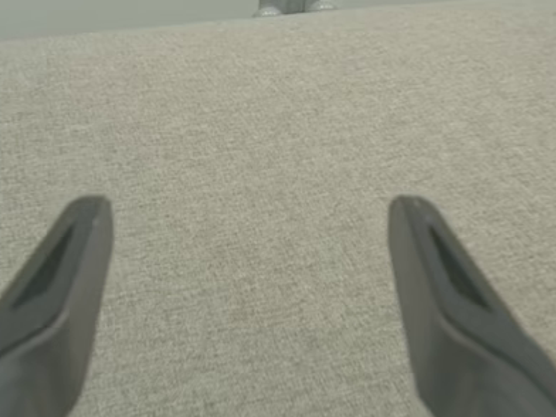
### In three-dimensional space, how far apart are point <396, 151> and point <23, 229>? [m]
0.15m

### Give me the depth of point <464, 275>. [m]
0.09m

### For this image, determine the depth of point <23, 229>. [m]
0.24m

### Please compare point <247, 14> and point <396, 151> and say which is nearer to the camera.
Point <396, 151>

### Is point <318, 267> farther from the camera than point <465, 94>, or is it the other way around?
Point <465, 94>

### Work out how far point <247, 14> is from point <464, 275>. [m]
0.68m

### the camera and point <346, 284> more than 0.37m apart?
No

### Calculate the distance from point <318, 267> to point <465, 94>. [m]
0.15m

